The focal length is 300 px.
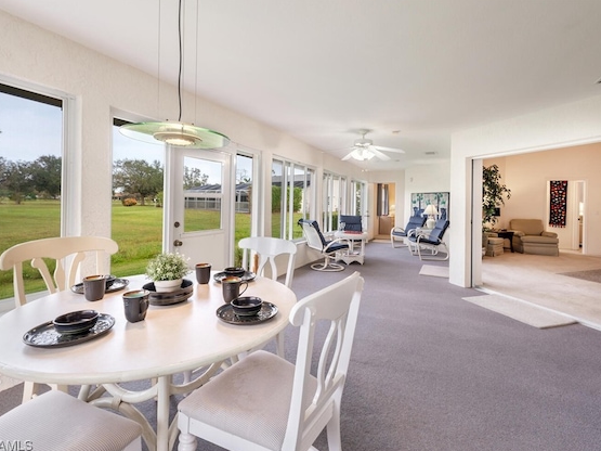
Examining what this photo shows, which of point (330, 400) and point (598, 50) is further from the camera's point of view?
point (598, 50)

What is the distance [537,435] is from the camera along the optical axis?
5.32 ft

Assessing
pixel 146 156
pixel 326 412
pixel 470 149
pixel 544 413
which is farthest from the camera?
pixel 470 149

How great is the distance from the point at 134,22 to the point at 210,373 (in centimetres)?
233

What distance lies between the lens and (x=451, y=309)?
11.9 ft

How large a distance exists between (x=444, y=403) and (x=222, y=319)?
1584mm

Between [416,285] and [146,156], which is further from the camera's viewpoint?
[416,285]

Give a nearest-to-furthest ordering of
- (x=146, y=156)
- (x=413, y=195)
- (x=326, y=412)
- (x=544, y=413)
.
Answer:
1. (x=326, y=412)
2. (x=544, y=413)
3. (x=146, y=156)
4. (x=413, y=195)

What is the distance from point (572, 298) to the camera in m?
4.00

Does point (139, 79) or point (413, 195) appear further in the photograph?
point (413, 195)

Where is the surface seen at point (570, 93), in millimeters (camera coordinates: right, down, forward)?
(2808, -1367, 3107)

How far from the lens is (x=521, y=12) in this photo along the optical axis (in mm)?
1856

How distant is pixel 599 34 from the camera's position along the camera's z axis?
2062 millimetres

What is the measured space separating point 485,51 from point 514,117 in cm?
212

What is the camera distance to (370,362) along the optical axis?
2385 mm

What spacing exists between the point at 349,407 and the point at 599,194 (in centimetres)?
901

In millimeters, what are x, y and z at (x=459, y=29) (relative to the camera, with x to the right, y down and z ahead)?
(1092, -1338, 2059)

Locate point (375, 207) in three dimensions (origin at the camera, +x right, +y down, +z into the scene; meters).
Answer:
(2.74, -0.65, 11.00)

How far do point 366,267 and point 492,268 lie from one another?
2.52m

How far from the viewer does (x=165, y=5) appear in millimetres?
1885

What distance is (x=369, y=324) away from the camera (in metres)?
3.15

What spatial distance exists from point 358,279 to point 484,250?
7205 millimetres

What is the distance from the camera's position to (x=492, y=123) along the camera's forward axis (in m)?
4.21
